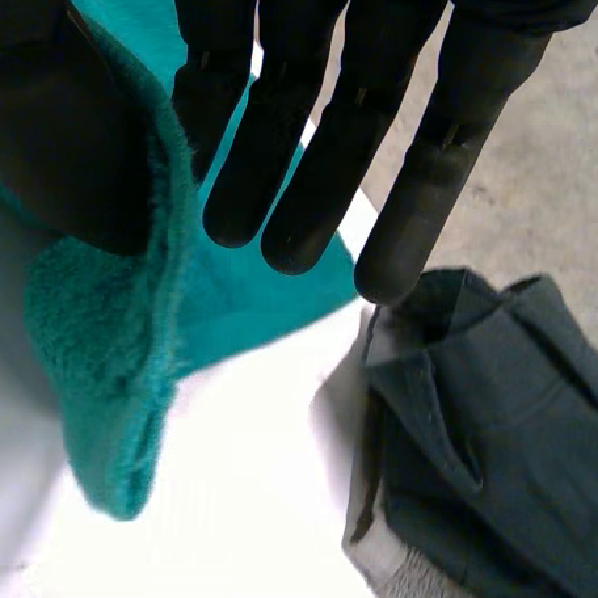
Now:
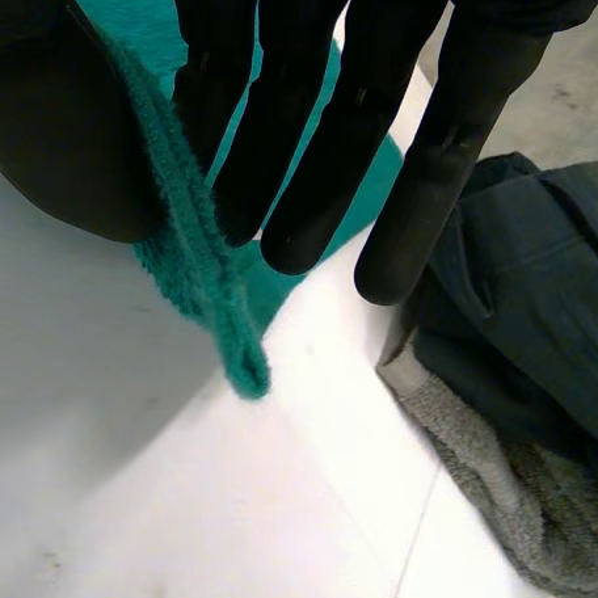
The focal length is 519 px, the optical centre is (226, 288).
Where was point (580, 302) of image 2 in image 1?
[581, 466]
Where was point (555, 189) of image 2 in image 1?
[528, 325]
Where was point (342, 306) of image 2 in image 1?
[298, 469]
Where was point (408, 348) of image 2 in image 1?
[378, 514]
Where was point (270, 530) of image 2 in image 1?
out of view
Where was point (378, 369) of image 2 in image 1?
[346, 546]
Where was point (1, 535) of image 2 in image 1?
out of view
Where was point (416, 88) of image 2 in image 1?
hidden
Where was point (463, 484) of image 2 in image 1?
out of view
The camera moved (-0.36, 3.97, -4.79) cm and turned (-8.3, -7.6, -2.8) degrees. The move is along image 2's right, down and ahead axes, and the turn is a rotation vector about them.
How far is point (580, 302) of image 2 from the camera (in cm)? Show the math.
Same point in image 1: (581, 466)
Lens distortion: small
With the camera's turn undone = (581, 466) rotated by (8.3, 7.6, 2.8) degrees = (666, 419)
Shift in y = 419 − 302 = 117 px
Pixels from centre = 419 − 288 = 131 px
Depth = (focal length × move down − pixels from centre × move ahead) ÷ shift = (519 × 3.97 − 131 × (-4.79)) ÷ 117 = (2060.43 − (-627.49)) ÷ 117 = 2687.92 ÷ 117 = 23.0 cm
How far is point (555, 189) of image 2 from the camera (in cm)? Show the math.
Same point in image 1: (528, 325)
Lens distortion: small
With the camera's turn undone = (528, 325) rotated by (8.3, 7.6, 2.8) degrees = (627, 267)
Shift in y = 267 − 189 = 78 px
Pixels from centre = 267 − 288 = -21 px
Depth = (focal length × move down − pixels from centre × move ahead) ÷ shift = (519 × 3.97 − (-21) × (-4.79)) ÷ 78 = (2060.43 − 100.59) ÷ 78 = 1959.84 ÷ 78 = 25.1 cm
